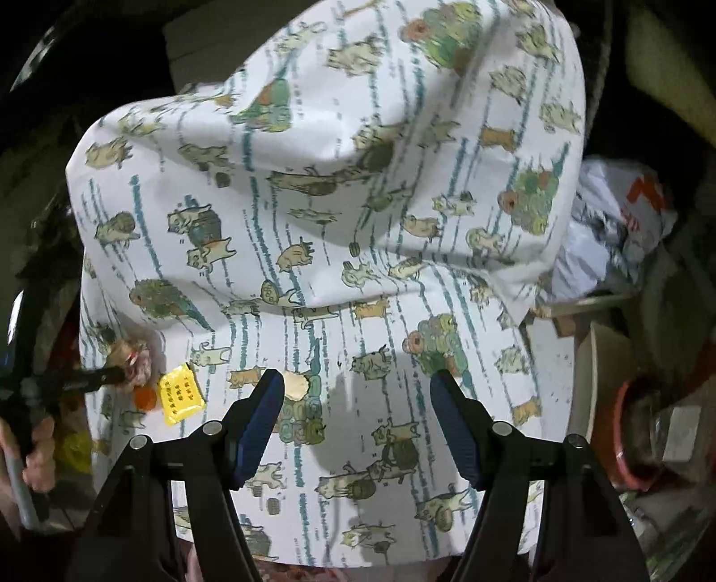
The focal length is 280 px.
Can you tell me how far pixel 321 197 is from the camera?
0.669ft

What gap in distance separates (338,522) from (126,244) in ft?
0.986

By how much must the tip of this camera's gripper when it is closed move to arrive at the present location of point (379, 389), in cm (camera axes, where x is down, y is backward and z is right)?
(5.0, -13.2, 2.0)

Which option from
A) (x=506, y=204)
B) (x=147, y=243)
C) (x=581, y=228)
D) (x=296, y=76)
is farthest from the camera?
(x=581, y=228)

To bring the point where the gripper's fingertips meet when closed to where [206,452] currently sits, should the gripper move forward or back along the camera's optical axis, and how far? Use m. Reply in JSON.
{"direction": "back", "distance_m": 0.069}

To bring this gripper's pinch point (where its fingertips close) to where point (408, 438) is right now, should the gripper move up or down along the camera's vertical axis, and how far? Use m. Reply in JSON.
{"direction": "down", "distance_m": 0.091}

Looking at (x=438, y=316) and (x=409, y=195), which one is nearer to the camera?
(x=409, y=195)

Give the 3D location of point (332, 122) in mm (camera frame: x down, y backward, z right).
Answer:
(-122, -158, -17)

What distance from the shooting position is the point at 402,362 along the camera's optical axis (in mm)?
277

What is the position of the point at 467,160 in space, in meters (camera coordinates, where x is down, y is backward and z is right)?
(-0.135, -0.225, 0.105)

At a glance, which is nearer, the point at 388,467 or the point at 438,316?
the point at 388,467

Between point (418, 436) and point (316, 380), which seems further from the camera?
point (316, 380)

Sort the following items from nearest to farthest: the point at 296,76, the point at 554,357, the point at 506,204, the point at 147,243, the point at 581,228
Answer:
the point at 296,76
the point at 147,243
the point at 506,204
the point at 581,228
the point at 554,357

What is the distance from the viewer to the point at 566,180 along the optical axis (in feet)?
0.685

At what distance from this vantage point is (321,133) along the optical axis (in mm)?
156

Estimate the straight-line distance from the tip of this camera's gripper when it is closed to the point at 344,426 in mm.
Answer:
138

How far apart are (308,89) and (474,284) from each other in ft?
0.883

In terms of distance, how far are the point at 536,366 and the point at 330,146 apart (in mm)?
496

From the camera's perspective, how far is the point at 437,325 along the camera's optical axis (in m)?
0.299

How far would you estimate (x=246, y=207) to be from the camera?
0.218 m

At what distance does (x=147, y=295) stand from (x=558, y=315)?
2.165ft

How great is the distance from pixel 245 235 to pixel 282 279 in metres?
0.054

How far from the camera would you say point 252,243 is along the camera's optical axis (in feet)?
0.757

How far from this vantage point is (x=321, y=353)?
0.286m

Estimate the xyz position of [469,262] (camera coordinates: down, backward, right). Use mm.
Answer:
(-46, -307, 133)

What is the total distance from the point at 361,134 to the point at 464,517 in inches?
12.62

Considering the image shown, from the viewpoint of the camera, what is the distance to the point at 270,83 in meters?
0.154
